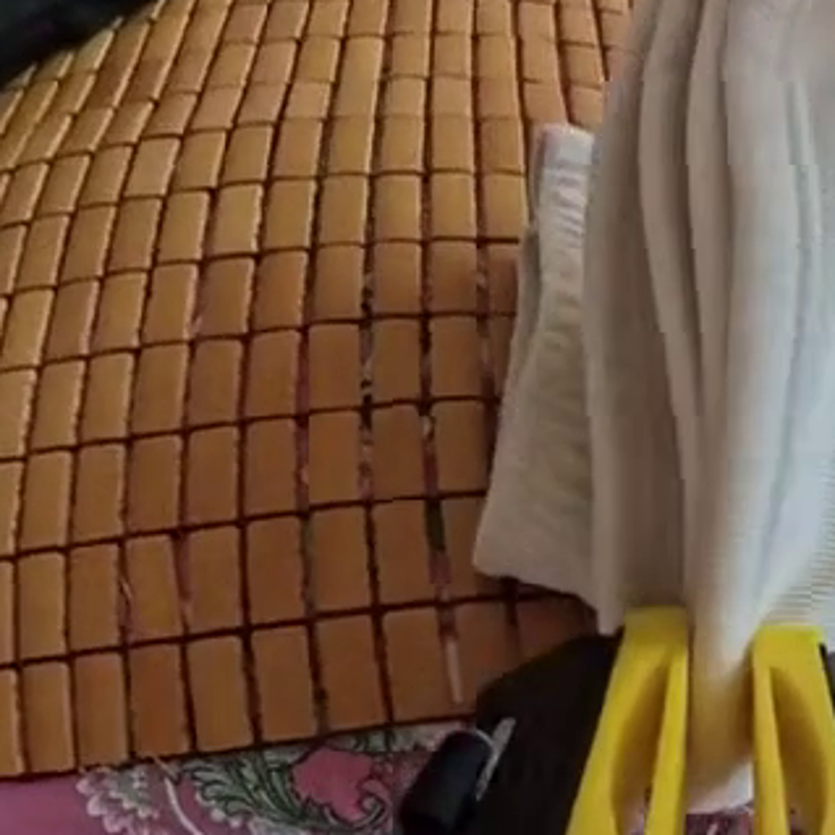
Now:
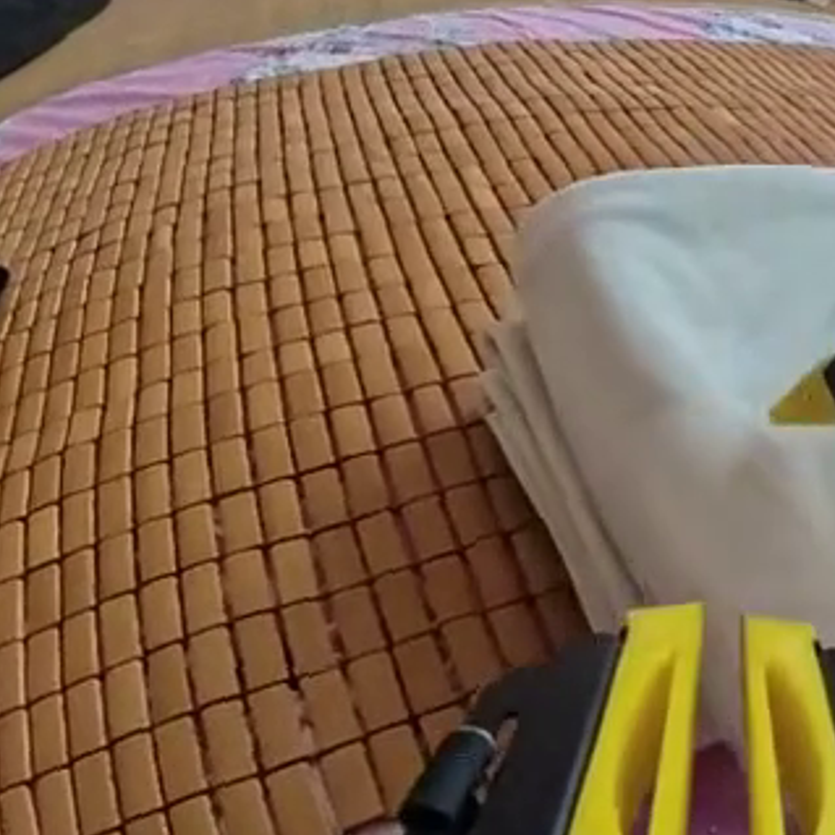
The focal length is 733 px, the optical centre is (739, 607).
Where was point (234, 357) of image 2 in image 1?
[513, 78]
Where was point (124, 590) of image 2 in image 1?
[344, 317]
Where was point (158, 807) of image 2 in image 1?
[361, 603]
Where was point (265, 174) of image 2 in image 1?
out of view
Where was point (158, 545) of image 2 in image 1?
[398, 273]
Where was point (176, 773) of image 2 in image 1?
[393, 566]
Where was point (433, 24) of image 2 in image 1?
out of view
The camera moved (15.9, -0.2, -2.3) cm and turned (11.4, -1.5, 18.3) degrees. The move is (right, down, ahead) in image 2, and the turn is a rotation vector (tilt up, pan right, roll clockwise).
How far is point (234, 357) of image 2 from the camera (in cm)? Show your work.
In image 1: (513, 78)
Lens distortion: too large to triangulate
Estimated depth: about 43.8 cm
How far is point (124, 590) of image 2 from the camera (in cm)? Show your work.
In image 1: (344, 317)
Lens distortion: too large to triangulate
Estimated depth: about 33.6 cm
